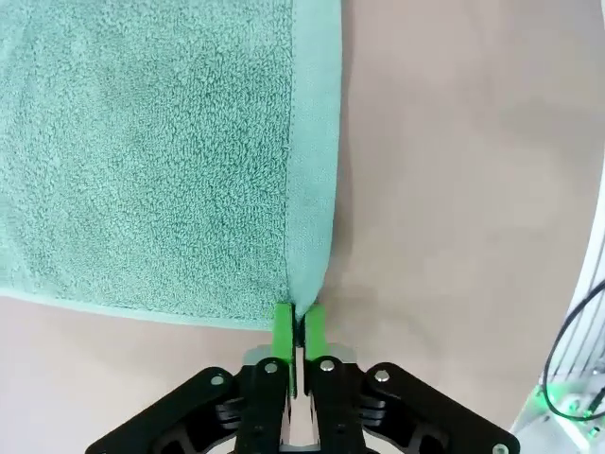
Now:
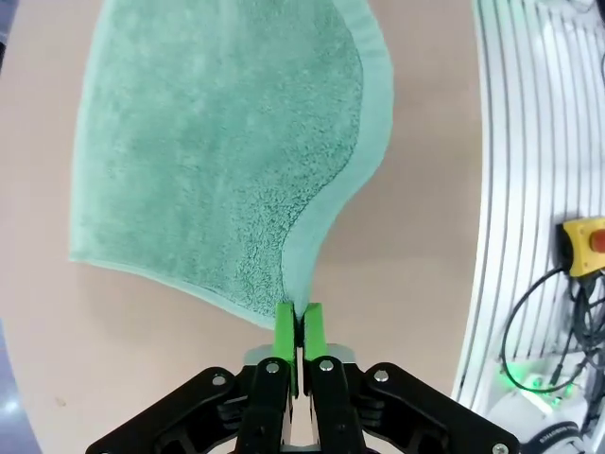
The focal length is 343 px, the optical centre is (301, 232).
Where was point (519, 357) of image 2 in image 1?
[559, 375]
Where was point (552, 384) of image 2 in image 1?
[591, 411]
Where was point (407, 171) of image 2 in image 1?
[497, 119]
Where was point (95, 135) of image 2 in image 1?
out of view
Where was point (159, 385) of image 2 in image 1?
[84, 427]
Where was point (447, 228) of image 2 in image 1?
[548, 233]
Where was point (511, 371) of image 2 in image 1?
[549, 391]
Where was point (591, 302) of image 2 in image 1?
out of view
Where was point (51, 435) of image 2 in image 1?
out of view
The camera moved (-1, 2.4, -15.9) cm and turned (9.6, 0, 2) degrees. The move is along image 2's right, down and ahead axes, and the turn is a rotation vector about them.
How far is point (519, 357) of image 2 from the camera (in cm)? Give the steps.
In image 1: (559, 375)
Lens distortion: too large to triangulate
Depth by eye: about 44.8 cm
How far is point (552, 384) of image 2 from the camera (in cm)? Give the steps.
In image 1: (591, 411)
Lens distortion: too large to triangulate
Depth by eye: about 40.2 cm
